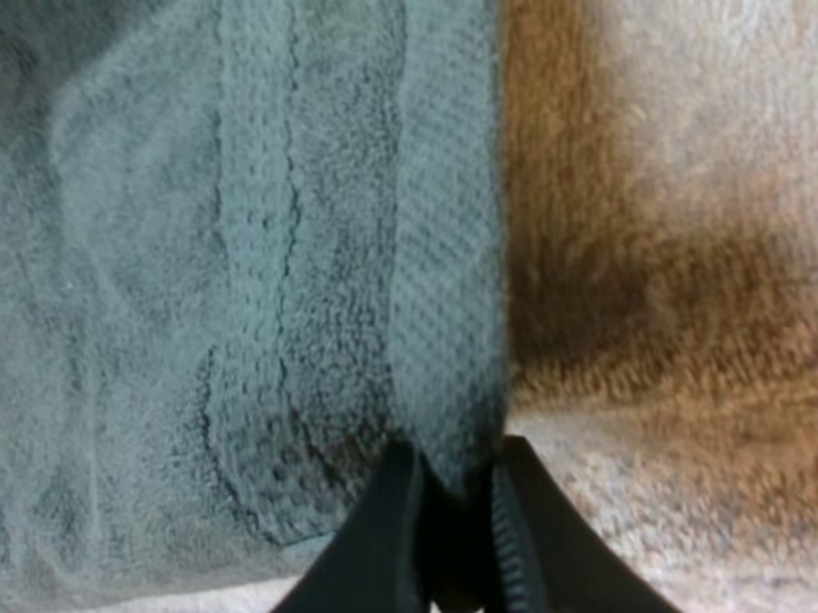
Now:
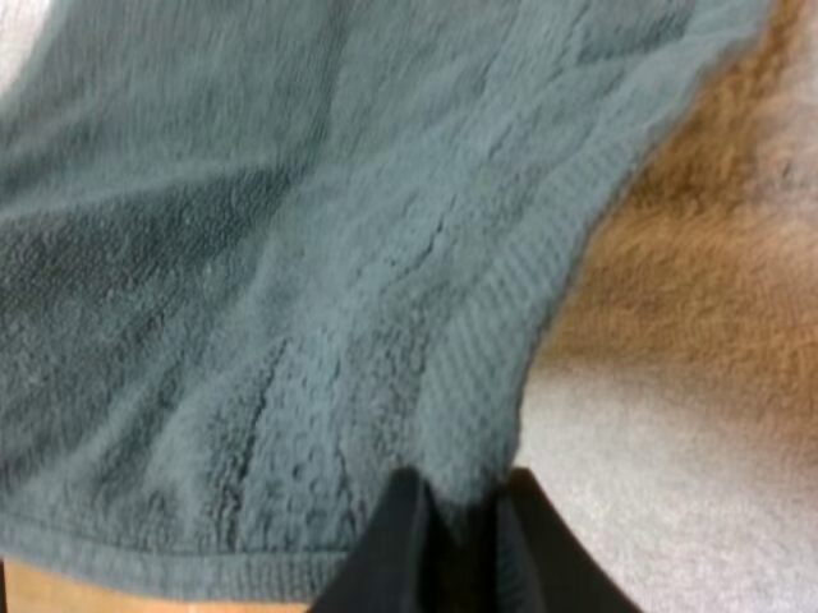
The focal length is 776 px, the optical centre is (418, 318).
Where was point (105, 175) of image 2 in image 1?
out of view
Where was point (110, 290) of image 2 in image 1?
out of view
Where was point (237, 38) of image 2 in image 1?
out of view
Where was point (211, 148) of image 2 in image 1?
out of view
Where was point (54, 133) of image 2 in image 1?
out of view
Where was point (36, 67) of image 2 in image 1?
out of view
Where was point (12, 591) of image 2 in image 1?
out of view
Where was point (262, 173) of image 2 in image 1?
out of view
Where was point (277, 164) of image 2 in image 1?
out of view
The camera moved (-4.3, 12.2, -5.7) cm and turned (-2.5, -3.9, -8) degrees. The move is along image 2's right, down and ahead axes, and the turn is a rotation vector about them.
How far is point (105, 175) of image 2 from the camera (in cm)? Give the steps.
Match in image 1: out of view, so can't triangulate
Depth by eye ~ 29.6 cm
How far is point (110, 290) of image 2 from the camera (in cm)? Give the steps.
Match in image 1: out of view, so can't triangulate
Depth by eye ~ 27.5 cm
